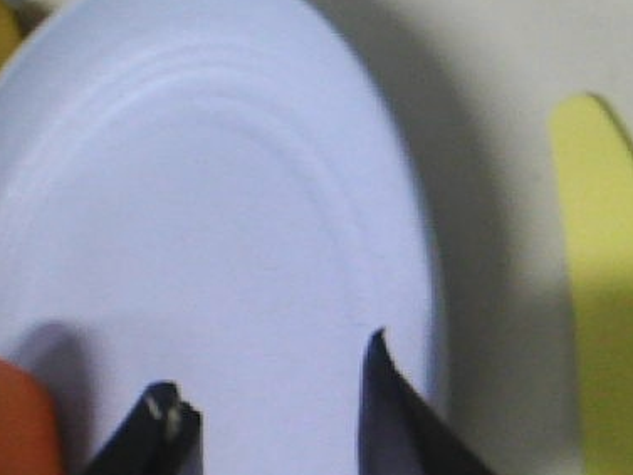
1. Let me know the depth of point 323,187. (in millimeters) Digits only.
211
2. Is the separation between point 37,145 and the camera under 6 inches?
no
